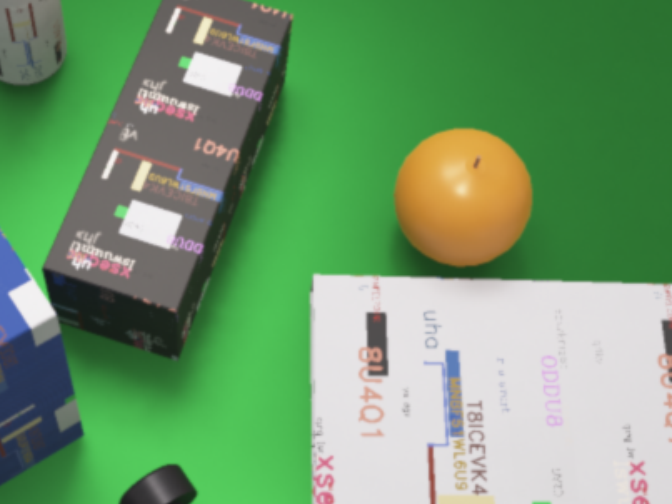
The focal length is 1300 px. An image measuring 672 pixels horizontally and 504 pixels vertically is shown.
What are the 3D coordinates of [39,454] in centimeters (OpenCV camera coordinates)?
(-15.7, 10.7, 68.2)

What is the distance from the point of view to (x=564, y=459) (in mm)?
702

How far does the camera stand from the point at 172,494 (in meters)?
0.655

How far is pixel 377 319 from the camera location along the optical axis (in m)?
0.726

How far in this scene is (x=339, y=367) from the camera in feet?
2.333

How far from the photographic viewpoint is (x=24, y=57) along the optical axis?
76.3cm

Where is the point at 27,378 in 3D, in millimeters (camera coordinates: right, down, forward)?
(-140, 57, 588)

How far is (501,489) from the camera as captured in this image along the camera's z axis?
691mm

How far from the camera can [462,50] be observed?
838 millimetres

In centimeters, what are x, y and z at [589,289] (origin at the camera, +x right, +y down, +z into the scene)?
(14.5, 2.2, 74.8)

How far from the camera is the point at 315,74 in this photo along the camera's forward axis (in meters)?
0.818

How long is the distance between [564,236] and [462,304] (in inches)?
3.61

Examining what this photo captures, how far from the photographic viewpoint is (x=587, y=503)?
0.692 m
